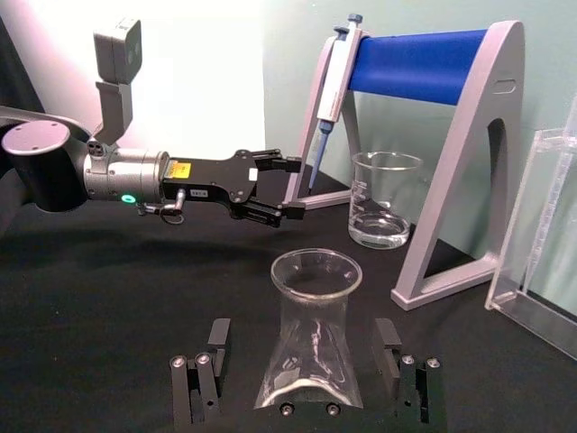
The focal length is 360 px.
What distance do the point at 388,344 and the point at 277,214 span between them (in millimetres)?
219

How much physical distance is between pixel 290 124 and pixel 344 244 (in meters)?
0.514

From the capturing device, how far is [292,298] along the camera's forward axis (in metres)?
0.163

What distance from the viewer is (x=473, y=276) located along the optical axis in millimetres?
408

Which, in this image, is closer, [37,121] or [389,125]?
[37,121]

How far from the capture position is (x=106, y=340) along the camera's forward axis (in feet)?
1.093

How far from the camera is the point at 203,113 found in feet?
3.382

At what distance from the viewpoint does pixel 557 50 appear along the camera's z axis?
34.4cm

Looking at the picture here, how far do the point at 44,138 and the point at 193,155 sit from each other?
74.0cm

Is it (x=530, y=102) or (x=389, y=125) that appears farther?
(x=389, y=125)

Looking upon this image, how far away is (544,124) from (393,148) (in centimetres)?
24.5

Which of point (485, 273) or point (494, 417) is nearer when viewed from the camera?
point (494, 417)

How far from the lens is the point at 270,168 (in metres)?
0.418

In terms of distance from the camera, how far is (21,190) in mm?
363

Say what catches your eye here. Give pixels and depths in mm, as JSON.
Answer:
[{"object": "flask", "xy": [311, 336], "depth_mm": 174}]

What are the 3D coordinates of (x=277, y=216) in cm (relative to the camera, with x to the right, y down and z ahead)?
(-0.9, 0.0, 35.0)

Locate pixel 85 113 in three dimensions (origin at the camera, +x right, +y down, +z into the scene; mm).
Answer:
(-530, -272, 927)

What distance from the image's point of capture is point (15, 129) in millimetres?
348
